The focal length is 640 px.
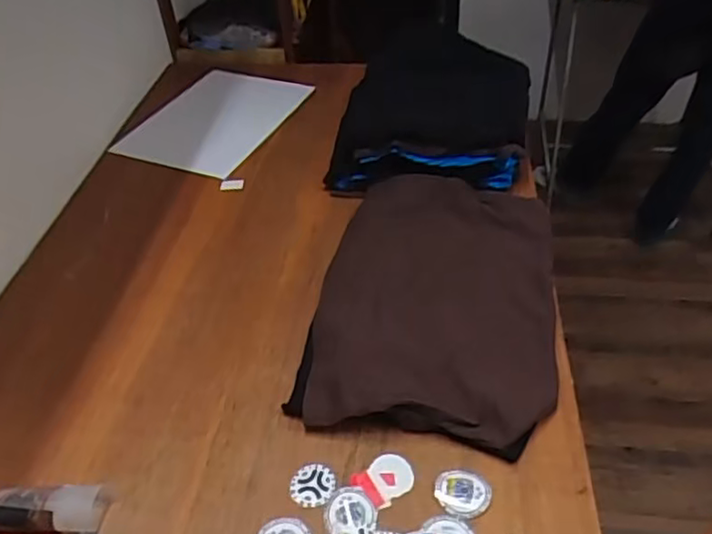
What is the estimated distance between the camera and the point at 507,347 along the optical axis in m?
0.914

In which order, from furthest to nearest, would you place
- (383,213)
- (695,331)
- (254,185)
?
(695,331)
(254,185)
(383,213)

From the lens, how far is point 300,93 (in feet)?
5.150

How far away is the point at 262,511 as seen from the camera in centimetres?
75.1

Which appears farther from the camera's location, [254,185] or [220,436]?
[254,185]

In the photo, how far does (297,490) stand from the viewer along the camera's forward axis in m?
0.765

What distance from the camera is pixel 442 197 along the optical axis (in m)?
1.134

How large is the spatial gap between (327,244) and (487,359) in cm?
36.8

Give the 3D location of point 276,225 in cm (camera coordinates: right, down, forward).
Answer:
(-14.3, -7.4, 114.8)

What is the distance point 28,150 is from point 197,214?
31.05 inches

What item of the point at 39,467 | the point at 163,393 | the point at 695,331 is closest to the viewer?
the point at 39,467

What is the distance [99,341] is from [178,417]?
0.212 meters

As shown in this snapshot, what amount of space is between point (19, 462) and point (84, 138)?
113.7cm

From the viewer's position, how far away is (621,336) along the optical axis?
1.939 m

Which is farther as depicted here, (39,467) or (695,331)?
(695,331)

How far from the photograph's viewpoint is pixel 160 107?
1668 millimetres

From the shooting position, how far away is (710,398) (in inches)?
70.43

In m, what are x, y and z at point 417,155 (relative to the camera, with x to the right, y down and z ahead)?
(0.110, -0.199, 1.144)

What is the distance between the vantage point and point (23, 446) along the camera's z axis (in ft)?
2.662

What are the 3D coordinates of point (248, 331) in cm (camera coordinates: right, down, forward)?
(-16.1, 9.6, 95.9)

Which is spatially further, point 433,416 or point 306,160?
point 306,160

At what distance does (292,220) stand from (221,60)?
0.713m

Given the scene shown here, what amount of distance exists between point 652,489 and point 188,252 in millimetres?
1272
